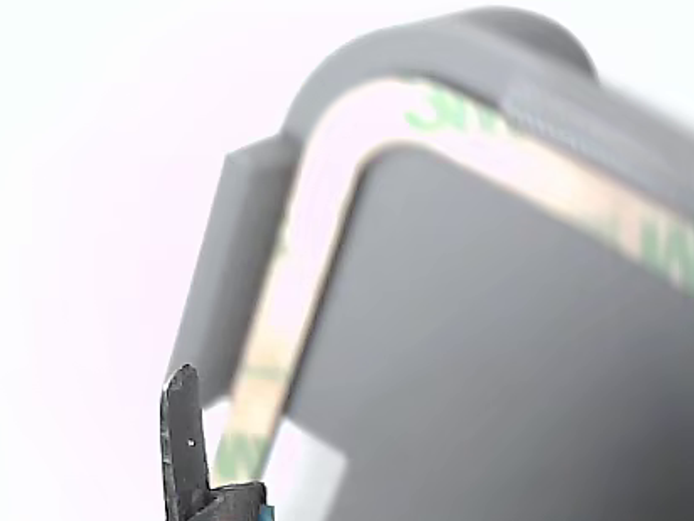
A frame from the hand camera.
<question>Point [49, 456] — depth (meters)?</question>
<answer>0.351</answer>
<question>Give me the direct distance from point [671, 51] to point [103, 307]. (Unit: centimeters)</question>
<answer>17.3</answer>
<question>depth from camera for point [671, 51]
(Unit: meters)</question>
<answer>0.245</answer>
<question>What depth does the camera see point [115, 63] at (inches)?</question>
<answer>12.1</answer>
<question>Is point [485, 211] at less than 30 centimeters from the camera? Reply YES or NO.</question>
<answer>YES</answer>
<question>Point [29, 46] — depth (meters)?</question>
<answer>0.318</answer>
